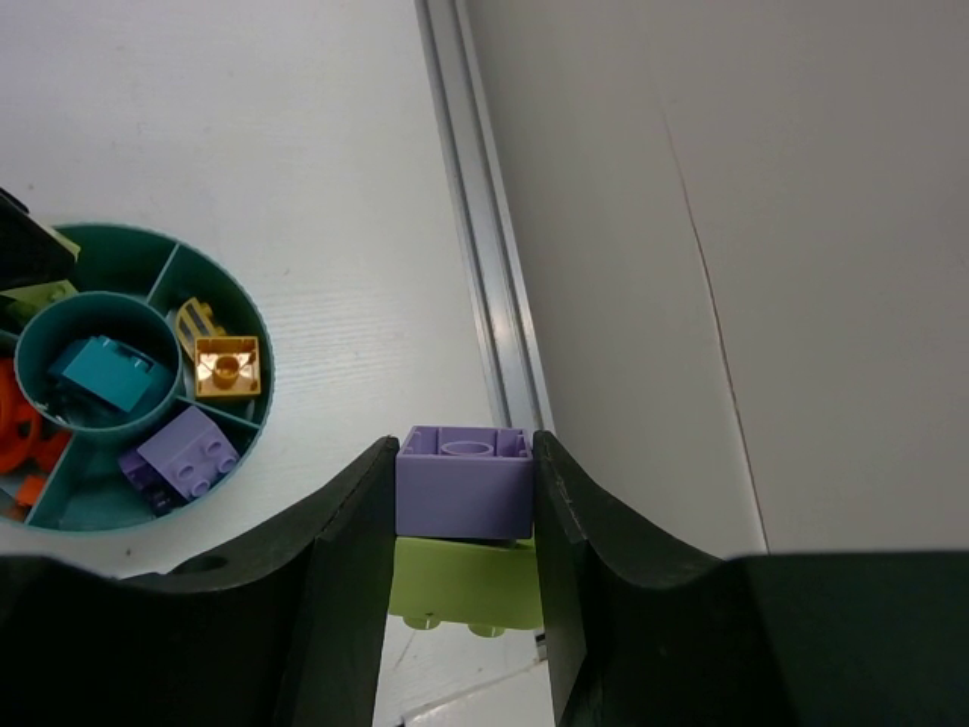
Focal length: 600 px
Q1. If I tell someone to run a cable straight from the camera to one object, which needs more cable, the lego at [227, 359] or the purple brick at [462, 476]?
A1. The lego.

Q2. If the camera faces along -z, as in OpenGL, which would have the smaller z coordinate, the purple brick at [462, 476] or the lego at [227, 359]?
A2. The lego.

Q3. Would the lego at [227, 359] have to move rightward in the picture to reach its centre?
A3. Yes.

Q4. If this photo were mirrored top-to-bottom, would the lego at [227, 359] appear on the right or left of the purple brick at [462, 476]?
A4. Left.

